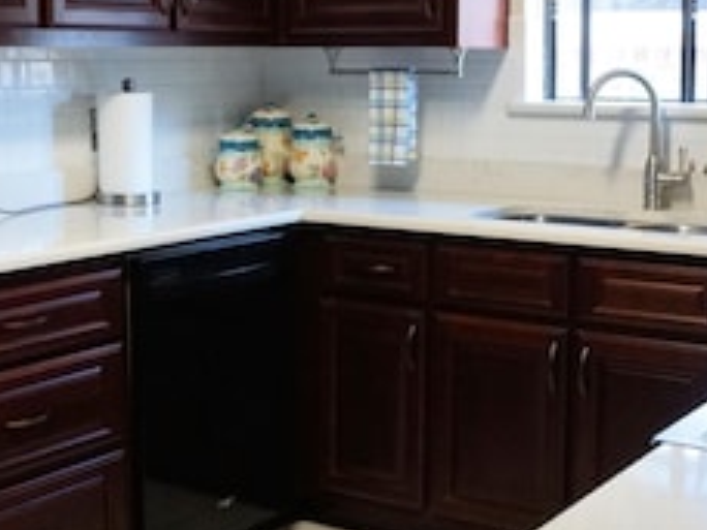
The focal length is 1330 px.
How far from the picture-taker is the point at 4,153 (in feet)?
11.3

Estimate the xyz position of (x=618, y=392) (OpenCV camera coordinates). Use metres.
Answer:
(0.62, 0.29, 3.11)

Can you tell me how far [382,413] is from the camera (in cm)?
349

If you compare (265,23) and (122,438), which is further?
(265,23)

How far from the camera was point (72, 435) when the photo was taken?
9.67ft

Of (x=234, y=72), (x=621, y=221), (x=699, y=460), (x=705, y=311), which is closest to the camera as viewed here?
(x=699, y=460)

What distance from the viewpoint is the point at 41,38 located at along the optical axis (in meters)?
3.13

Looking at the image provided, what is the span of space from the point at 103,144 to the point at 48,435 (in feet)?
2.96

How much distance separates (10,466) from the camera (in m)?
2.82

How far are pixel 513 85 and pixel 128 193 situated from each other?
1151 mm

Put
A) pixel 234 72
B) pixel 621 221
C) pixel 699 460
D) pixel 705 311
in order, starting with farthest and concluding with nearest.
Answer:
pixel 234 72 → pixel 621 221 → pixel 705 311 → pixel 699 460

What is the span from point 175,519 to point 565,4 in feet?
5.88

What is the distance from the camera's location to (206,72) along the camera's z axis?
4.06m

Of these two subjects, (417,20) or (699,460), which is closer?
(699,460)

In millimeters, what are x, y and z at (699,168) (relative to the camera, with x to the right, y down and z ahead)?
(917, -256, 3500)

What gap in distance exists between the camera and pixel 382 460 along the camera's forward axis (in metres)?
3.50

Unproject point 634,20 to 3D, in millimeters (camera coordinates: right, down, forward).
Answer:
(788, -688, 3677)

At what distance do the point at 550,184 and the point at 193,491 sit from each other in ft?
4.32

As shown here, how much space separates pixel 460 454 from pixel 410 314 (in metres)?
0.37

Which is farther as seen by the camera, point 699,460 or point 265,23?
point 265,23

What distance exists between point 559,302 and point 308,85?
4.52ft

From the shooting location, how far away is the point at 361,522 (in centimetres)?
359

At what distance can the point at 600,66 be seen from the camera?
374 centimetres
